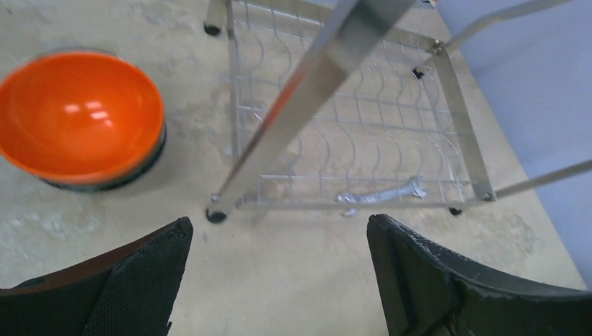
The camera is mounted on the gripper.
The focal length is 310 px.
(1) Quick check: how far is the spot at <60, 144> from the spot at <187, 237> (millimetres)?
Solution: 178
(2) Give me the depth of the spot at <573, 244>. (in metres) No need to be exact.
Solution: 0.59
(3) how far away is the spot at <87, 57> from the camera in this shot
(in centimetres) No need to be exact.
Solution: 25
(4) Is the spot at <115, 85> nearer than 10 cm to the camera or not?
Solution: No
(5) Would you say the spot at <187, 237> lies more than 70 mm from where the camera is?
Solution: Yes
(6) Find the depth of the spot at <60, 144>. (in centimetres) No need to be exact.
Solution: 25
